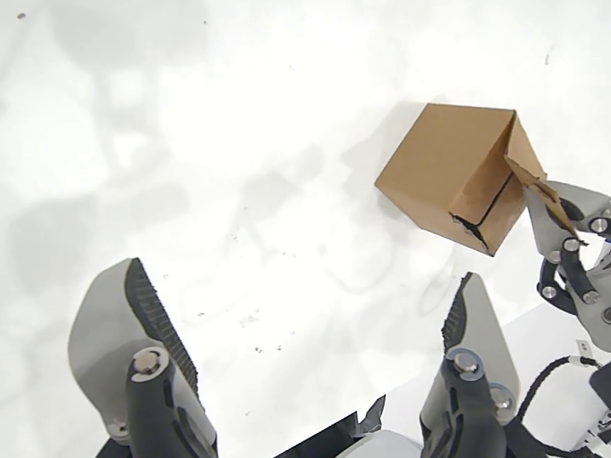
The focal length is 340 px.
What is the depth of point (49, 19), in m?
0.15
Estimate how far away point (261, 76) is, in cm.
20.8
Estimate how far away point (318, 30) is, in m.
0.21
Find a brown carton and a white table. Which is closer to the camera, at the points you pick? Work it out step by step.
Brown carton: pixel (448, 178), depth: about 23.6 cm
White table: pixel (169, 70), depth: about 18.3 cm
Comparison: 18.3 < 23.6
Answer: white table
